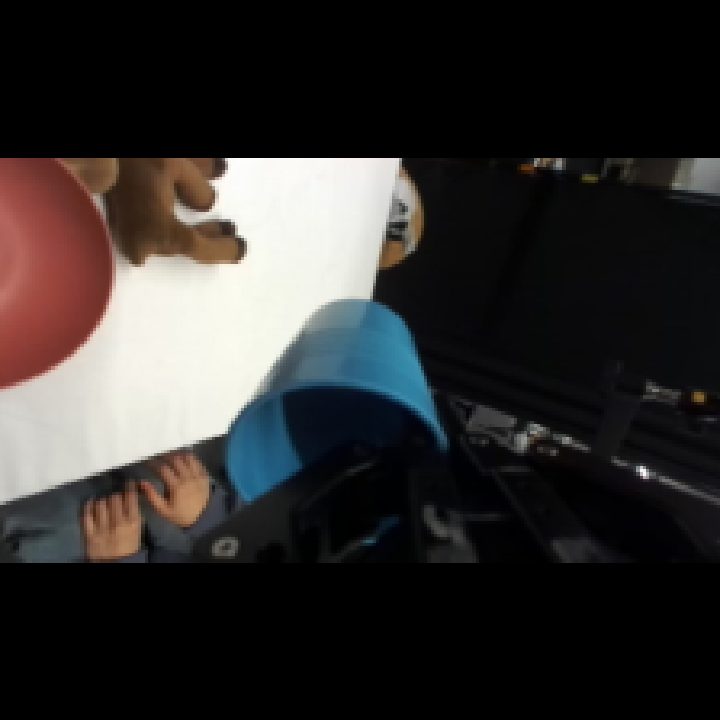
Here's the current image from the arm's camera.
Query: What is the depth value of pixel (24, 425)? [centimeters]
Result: I'd estimate 33 cm.
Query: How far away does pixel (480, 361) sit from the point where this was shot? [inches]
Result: About 42 in from the camera.
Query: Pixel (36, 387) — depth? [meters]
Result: Roughly 0.33 m.
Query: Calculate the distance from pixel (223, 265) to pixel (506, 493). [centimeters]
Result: Approximately 44 cm.
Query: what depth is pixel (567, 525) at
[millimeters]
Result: Estimated at 78 mm.
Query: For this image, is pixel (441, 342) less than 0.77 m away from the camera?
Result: No
